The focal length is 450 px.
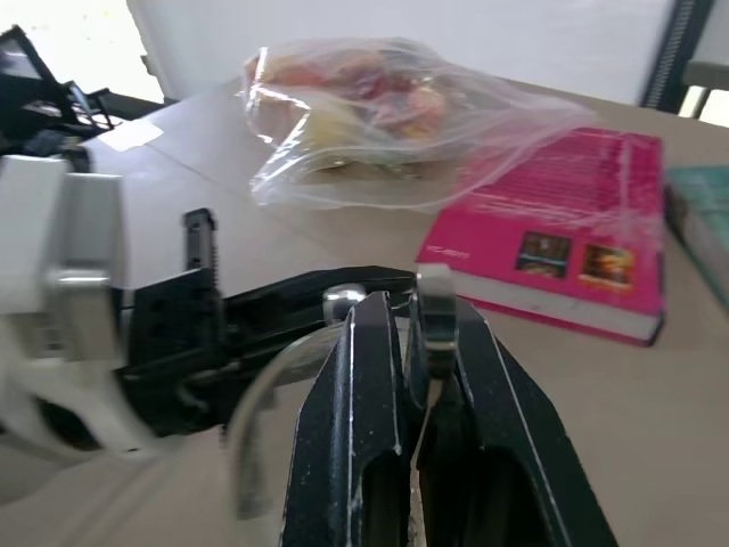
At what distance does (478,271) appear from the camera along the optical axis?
0.308 meters

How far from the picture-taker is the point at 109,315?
0.383 ft

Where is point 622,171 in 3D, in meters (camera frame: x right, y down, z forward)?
(0.223, -0.086, 0.374)

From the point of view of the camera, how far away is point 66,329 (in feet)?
0.373

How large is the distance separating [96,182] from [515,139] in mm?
295

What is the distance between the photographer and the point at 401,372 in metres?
0.069

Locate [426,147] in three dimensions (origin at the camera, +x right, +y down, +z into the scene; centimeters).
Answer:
(5.1, -9.3, 33.0)

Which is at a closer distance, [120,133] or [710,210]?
[710,210]

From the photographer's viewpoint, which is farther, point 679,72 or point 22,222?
point 679,72

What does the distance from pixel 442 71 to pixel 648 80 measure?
385 millimetres

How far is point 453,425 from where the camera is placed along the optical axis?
64 millimetres

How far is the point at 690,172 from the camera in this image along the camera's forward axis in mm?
357

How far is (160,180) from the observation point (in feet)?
1.580

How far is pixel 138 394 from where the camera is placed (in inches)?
5.51

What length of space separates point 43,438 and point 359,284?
0.379 feet

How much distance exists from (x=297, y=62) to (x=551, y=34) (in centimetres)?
40.9

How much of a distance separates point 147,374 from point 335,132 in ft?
0.785

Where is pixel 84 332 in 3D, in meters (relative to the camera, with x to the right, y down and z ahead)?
(-0.072, 0.015, 0.117)

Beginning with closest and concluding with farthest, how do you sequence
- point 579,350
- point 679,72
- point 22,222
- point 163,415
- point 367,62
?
point 22,222
point 163,415
point 579,350
point 367,62
point 679,72

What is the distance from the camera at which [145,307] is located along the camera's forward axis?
14.7 centimetres

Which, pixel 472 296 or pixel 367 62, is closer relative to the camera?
pixel 472 296

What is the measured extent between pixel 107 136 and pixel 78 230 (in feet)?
1.858

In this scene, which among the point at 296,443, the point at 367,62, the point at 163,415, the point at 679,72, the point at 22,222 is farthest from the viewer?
the point at 679,72
